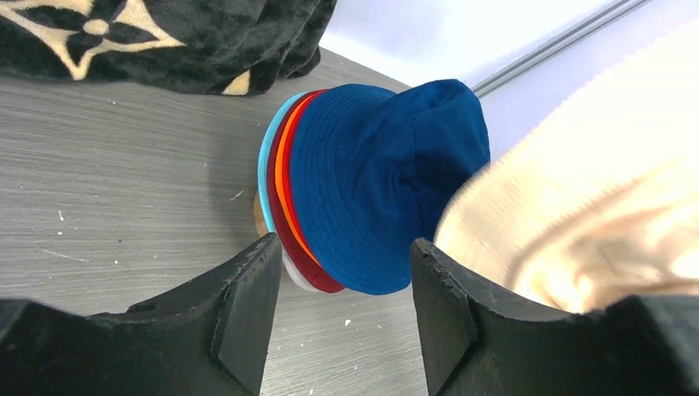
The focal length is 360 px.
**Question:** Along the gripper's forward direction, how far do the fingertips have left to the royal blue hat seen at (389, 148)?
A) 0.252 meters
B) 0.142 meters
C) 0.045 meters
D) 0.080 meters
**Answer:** B

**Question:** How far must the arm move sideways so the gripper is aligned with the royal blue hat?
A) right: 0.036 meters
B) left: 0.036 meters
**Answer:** A

